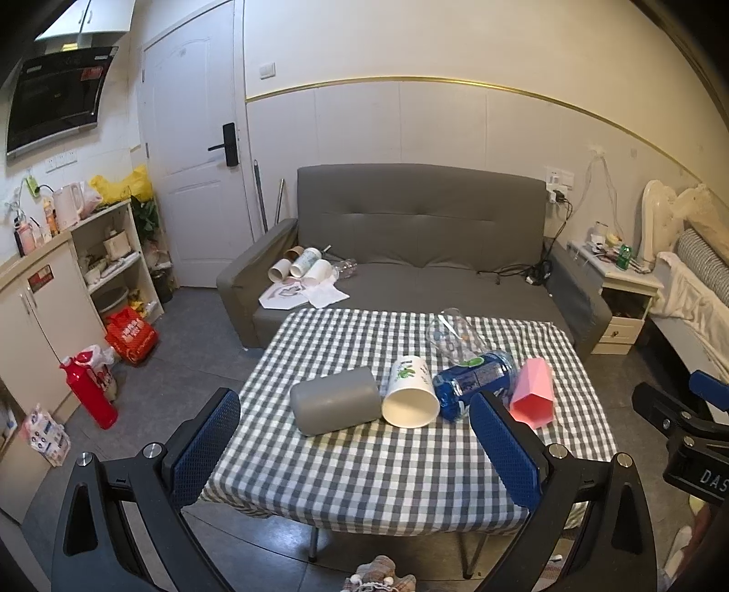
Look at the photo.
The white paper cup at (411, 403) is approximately 6 centimetres in width.
